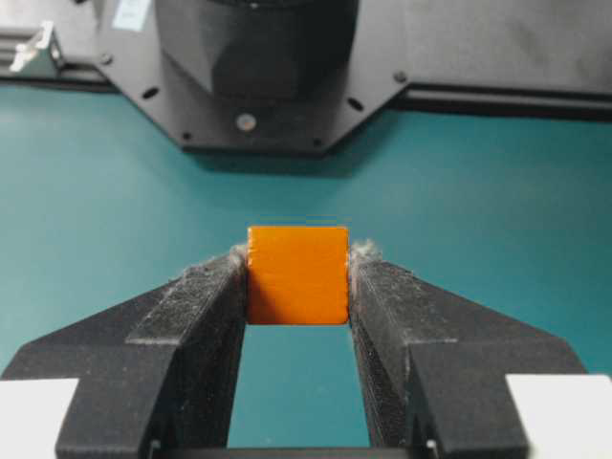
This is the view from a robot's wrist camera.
Question: Depth of the block from the viewer in inches?
Answer: 6 inches.

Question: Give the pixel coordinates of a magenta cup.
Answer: I can't tell, because I don't see any magenta cup.

